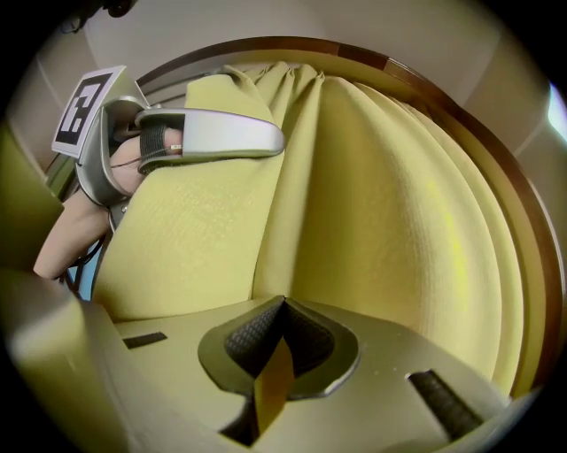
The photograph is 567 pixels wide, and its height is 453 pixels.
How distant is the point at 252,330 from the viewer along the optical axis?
70mm

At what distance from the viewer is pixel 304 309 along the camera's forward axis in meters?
0.087

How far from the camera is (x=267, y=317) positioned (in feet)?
0.271

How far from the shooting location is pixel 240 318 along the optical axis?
0.229ft

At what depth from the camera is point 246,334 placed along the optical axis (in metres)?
0.066
